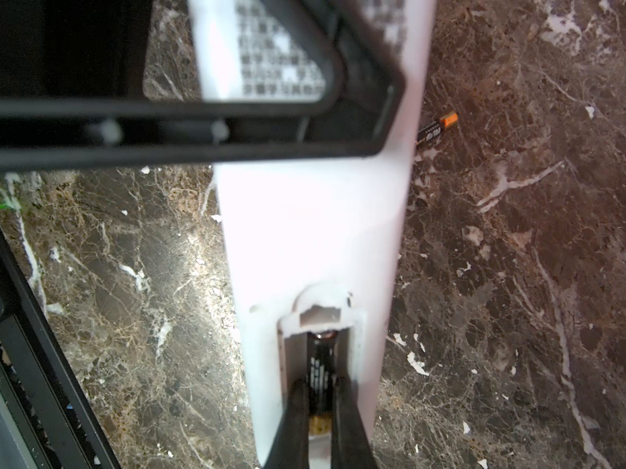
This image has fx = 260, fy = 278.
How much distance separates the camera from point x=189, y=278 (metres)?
0.213 metres.
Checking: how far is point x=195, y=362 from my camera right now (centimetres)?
21.0 centimetres.
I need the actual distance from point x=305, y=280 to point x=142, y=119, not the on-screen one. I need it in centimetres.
4.3 centimetres.
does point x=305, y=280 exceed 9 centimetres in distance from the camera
No.
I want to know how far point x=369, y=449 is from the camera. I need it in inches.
2.4 inches.
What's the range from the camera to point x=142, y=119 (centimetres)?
4.1 centimetres.
